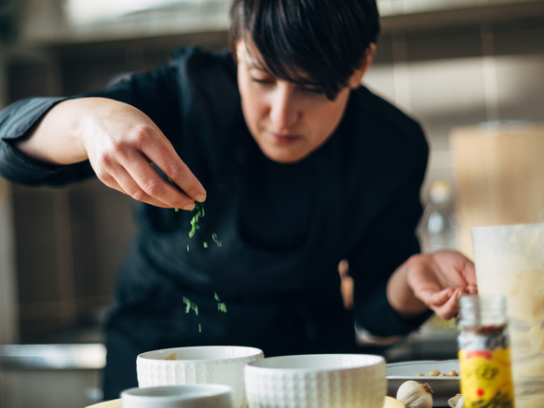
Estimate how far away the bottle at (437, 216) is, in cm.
228.5
